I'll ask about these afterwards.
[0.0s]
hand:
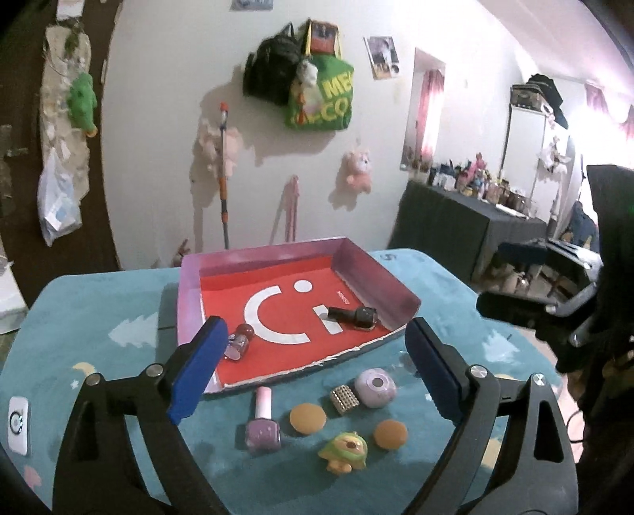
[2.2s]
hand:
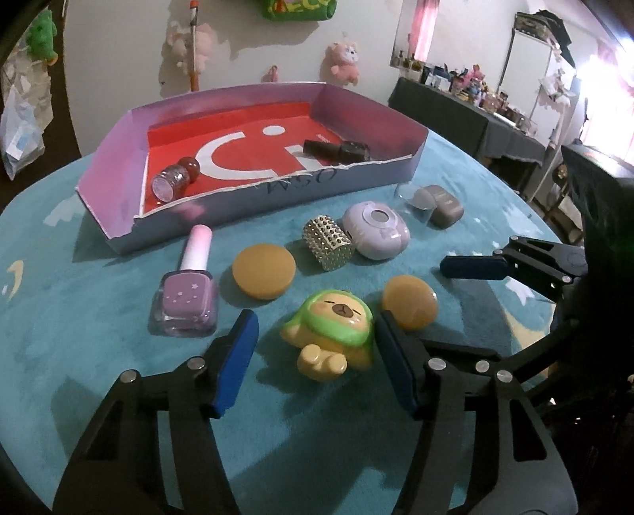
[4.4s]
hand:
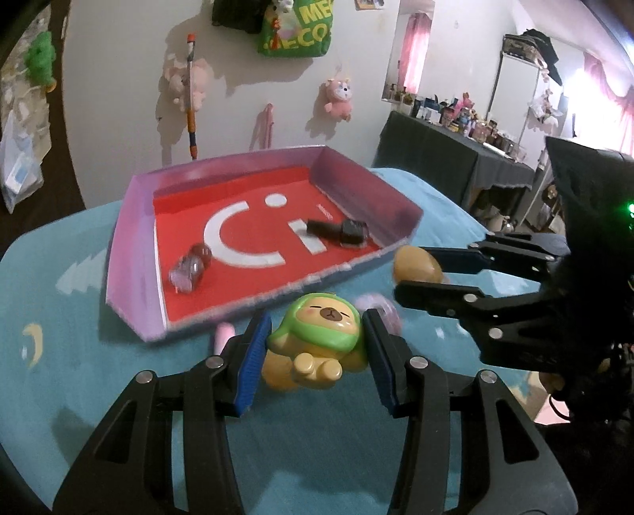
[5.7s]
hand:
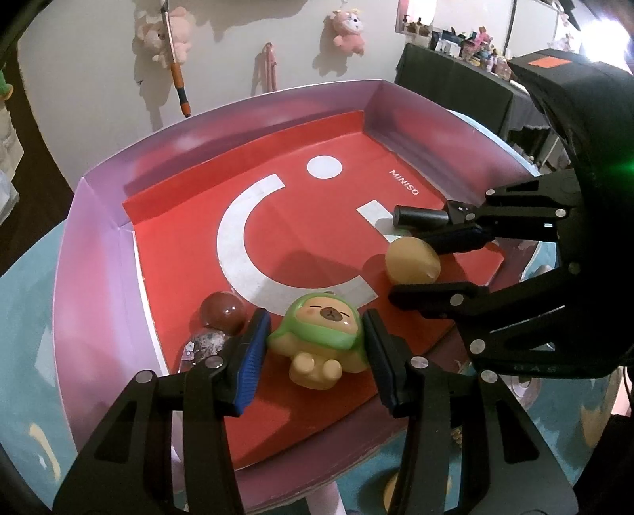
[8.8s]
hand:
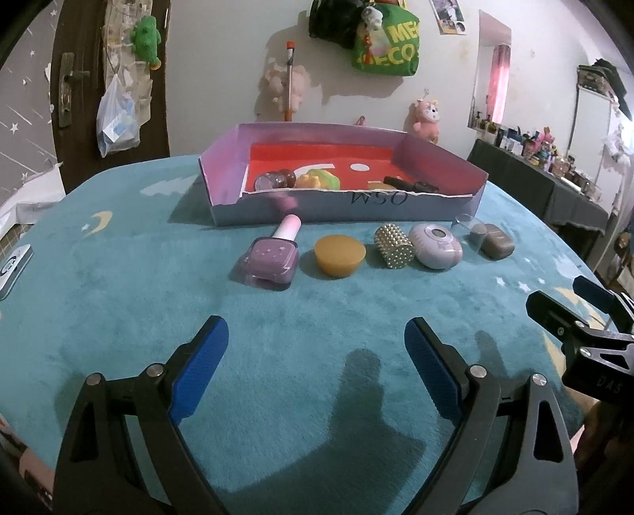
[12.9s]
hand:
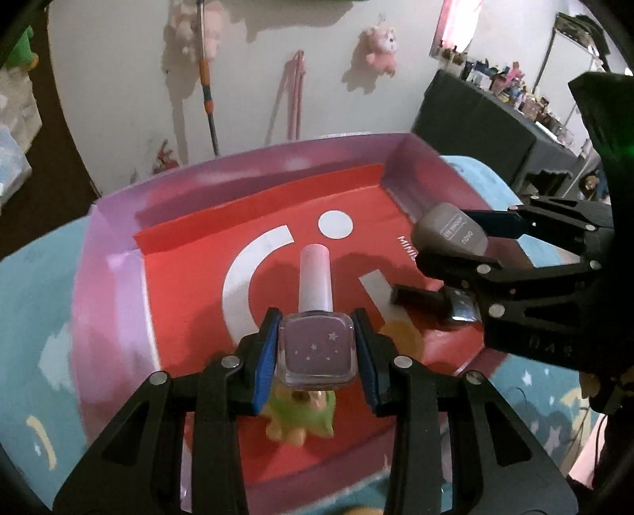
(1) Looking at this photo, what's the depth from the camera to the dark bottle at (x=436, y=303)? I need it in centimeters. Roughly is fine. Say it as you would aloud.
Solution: Seventeen centimetres
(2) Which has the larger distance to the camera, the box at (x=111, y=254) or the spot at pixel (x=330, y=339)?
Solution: The box at (x=111, y=254)
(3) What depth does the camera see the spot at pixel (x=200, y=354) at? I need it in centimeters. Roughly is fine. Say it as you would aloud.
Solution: Fifteen centimetres
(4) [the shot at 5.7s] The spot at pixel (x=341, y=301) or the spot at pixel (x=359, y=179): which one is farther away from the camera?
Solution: The spot at pixel (x=359, y=179)
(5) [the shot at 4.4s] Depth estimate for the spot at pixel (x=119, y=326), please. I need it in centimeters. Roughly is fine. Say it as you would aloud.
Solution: Seventeen centimetres
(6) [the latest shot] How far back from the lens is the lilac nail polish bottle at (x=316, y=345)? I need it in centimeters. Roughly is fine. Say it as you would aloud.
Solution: Ten centimetres
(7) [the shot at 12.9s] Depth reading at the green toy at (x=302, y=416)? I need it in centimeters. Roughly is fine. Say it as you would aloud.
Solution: Eleven centimetres
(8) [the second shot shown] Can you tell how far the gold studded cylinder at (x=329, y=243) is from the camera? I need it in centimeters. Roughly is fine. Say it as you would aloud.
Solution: Fifteen centimetres
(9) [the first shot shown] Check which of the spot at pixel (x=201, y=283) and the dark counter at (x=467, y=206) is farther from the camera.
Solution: The dark counter at (x=467, y=206)
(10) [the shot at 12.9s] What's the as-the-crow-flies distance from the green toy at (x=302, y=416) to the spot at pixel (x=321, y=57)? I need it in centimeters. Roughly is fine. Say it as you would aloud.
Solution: One hundred fifteen centimetres
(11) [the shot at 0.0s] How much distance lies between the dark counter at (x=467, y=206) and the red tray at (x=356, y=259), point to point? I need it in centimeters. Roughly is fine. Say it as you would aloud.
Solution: One hundred centimetres
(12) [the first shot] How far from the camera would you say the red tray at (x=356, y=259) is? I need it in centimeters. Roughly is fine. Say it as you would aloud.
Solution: Forty-seven centimetres
